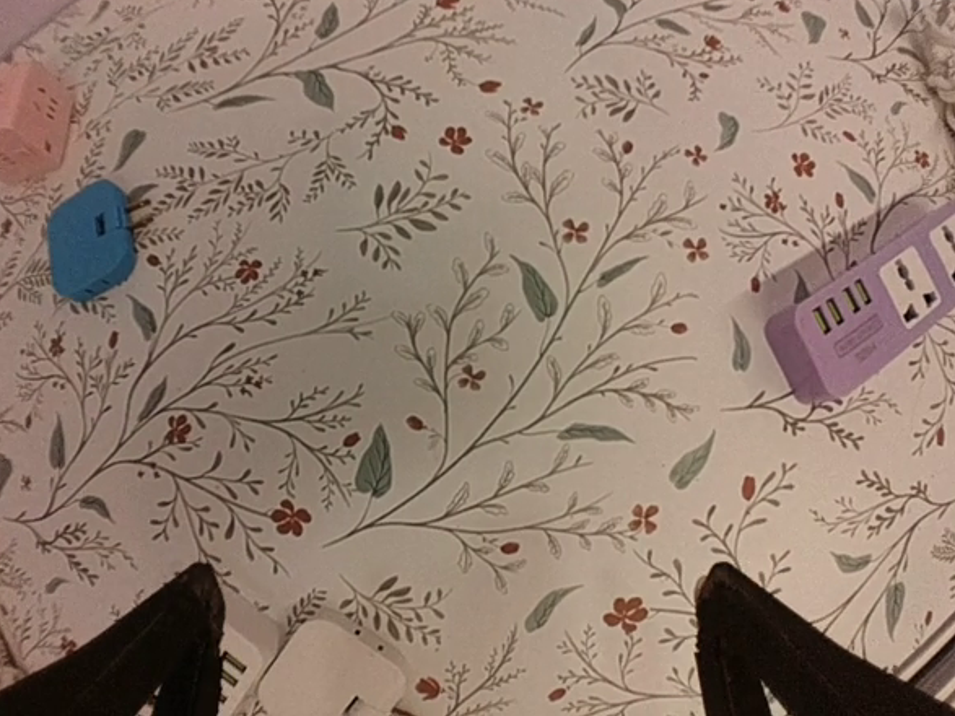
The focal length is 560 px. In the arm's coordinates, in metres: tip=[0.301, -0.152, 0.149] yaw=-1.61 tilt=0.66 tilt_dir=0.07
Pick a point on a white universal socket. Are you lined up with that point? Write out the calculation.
White universal socket: pixel (907, 279)
Where the gripper would land if lowered vertically: (486, 510)
Gap right in the picture ≈ 0.216 m
Gap up in the picture ≈ 0.099 m
Picture right, in the arm's axes = (cos(yaw), sin(yaw)) = (cos(-1.61), sin(-1.61)) = (-0.039, -0.999)
Picture up, in the arm's axes = (-sin(yaw), cos(yaw)) = (0.999, -0.039)
Move = gap right × picture right + gap up × picture up = 0.216 × (-0.039, -0.999) + 0.099 × (0.999, -0.039) = (0.090, -0.220) m
New position = tip + move = (0.301, -0.152) + (0.090, -0.220) = (0.391, -0.372) m
Distance to move = √(0.090² + (-0.220)²) = 0.238 m
Lined up (within 0.02 m)? 0.238 ≥ 0.02, so no
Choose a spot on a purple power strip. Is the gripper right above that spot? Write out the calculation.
Purple power strip: pixel (833, 339)
Where the gripper would land if lowered vertically: (486, 510)
Gap right in the picture ≈ 0.161 m
Gap up in the picture ≈ 0.069 m
Picture right, in the arm's axes = (cos(yaw), sin(yaw)) = (cos(-1.61), sin(-1.61)) = (-0.039, -0.999)
Picture up, in the arm's axes = (-sin(yaw), cos(yaw)) = (0.999, -0.039)
Move = gap right × picture right + gap up × picture up = 0.161 × (-0.039, -0.999) + 0.069 × (0.999, -0.039) = (0.063, -0.164) m
New position = tip + move = (0.301, -0.152) + (0.063, -0.164) = (0.364, -0.316) m
Distance to move = √(0.063² + (-0.164)²) = 0.176 m
Lined up (within 0.02 m)? 0.176 ≥ 0.02, so no
